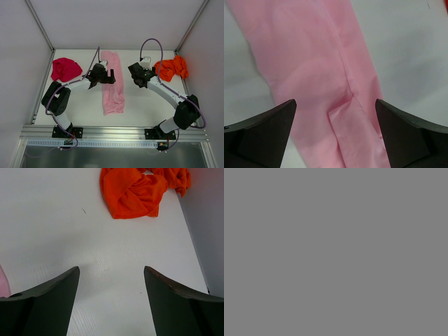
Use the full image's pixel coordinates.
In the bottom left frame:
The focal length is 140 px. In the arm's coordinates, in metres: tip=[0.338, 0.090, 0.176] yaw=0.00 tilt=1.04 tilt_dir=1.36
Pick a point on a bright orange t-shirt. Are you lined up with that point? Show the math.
Bright orange t-shirt: at (134, 190)
Spot straight below the gripper: (88, 270)
Offset right in the image ~ 0.101 m
Offset up in the image ~ 0.186 m
Image right, in the arm's axes = (cos(yaw), sin(yaw)) = (cos(0.00), sin(0.00)) = (1.000, 0.000)
Image up, in the arm's axes = (-sin(yaw), cos(yaw)) = (0.000, 1.000)
Move = offset right * image right + offset up * image up = 0.101 * (1.000, 0.000) + 0.186 * (0.000, 1.000) = (0.101, 0.186) m
New position = tip + move = (0.338, 0.090) + (0.101, 0.186) = (0.439, 0.276) m
Length of the move = sqrt(0.101**2 + 0.186**2) = 0.212 m
Lined up (within 0.02 m)? 0.212 >= 0.02, so no
